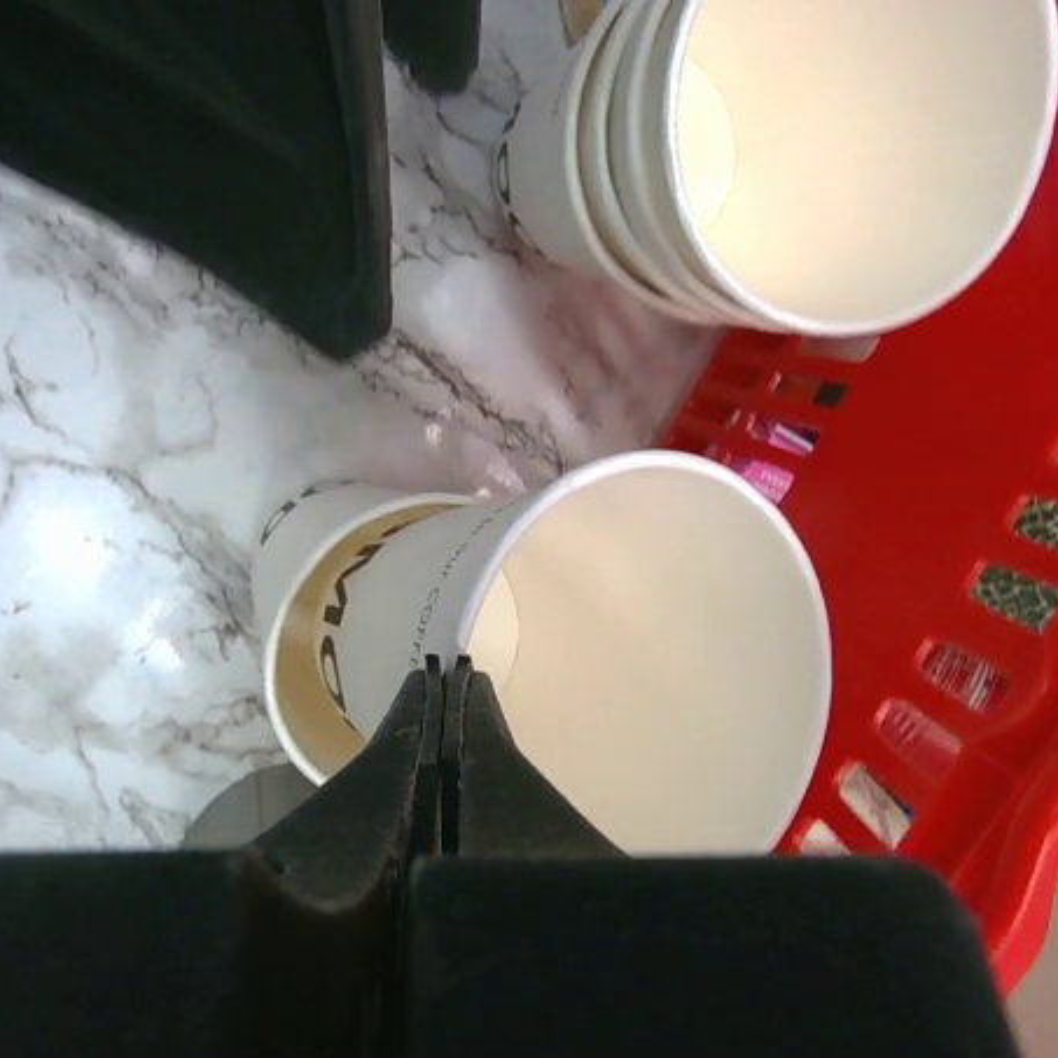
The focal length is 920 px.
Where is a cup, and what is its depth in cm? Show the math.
Location: (636, 606)
Endpoints: (304, 574), (830, 691)
Apparent span = √((830 - 304)² + (691 - 574)²) = 539 px
Real span ≈ 12.6 cm
Distance from the camera = focal length · real span / apparent span = 920 · 12.6 / 539 = 21.5 cm
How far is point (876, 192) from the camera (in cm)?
22.6
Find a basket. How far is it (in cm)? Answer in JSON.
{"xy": [1000, 484], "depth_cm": 19.0}
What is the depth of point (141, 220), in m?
0.121
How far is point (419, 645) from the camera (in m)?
0.161
